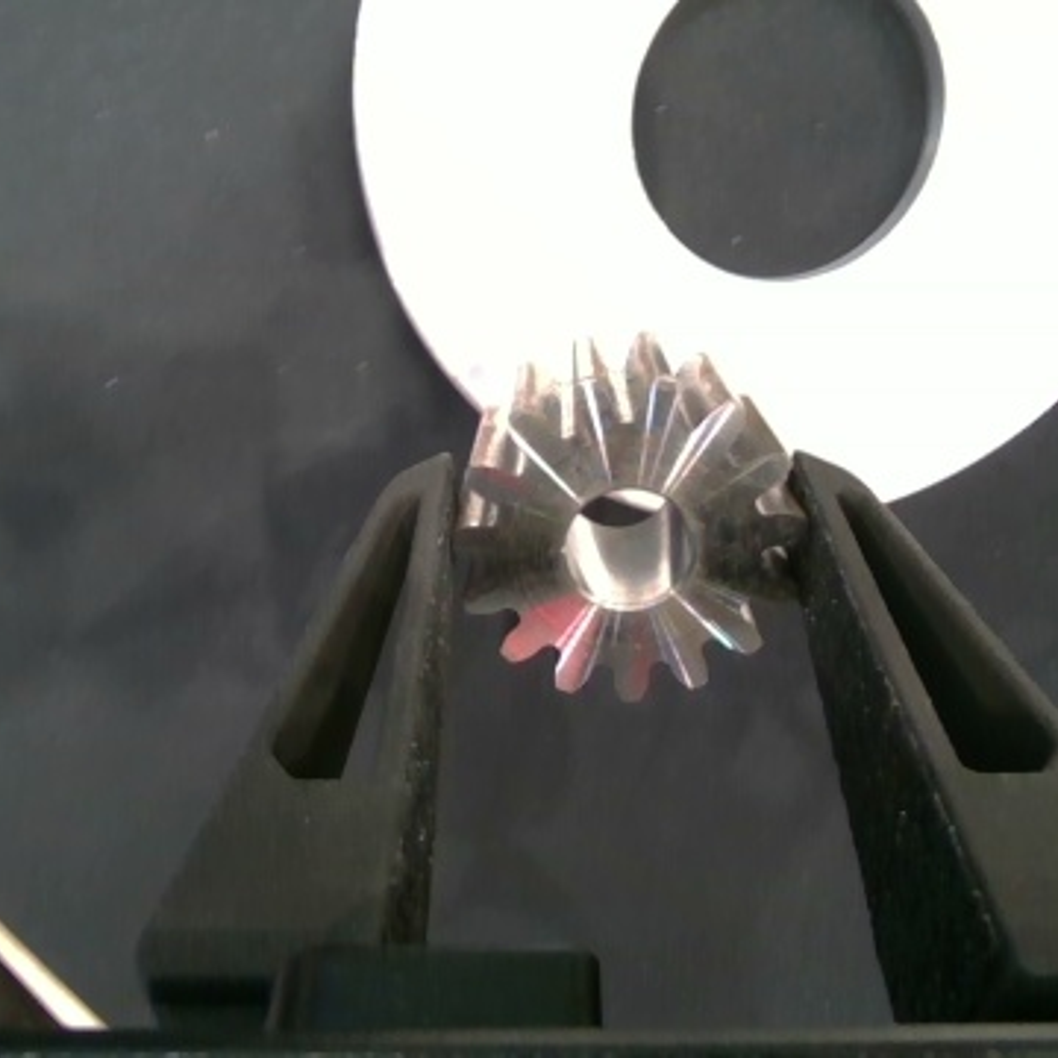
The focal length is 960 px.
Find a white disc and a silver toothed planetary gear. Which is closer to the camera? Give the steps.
White disc: pixel (900, 354), depth ≈ 16.4 cm
Silver toothed planetary gear: pixel (630, 515), depth ≈ 12.4 cm
Compare the depths: 12.4 < 16.4
Closer: silver toothed planetary gear
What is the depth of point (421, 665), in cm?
8.7
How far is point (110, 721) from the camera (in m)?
0.201
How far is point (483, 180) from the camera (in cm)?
15.5
